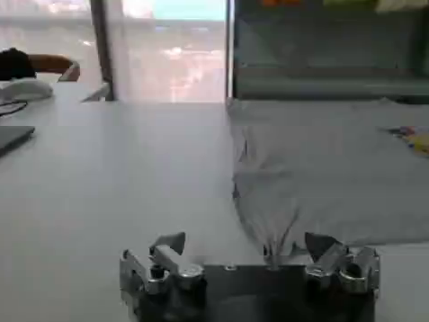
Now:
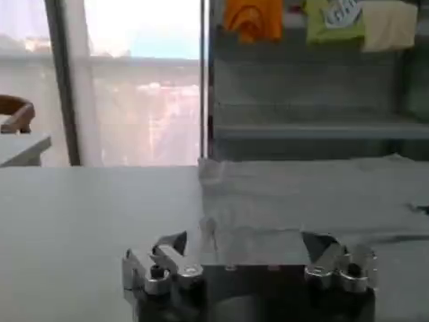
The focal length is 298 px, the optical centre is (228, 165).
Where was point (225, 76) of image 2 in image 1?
[248, 37]
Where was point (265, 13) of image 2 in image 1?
out of view
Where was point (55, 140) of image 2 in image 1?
hidden
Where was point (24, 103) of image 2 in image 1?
[72, 63]
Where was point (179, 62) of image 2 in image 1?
[205, 23]
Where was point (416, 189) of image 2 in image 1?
[391, 121]
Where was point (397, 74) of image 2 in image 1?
[415, 33]
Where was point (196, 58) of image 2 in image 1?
[222, 19]
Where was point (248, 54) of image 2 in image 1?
[270, 15]
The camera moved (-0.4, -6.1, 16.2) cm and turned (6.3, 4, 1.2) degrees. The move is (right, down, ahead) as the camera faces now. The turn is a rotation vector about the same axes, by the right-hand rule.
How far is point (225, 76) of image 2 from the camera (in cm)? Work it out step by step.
Match in image 1: (248, 37)
Lens distortion: small
Corrected for the turn = (248, 37) rotated by (-6.3, -4, -1.2) degrees = (225, 74)
Parallax in y = 74 - 76 = -2 px, too small to triangulate
Estimated depth ≈ 133.2 cm
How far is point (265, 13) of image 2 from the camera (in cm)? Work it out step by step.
Match in image 1: out of view, so can't triangulate
Estimated depth ≈ 91.1 cm
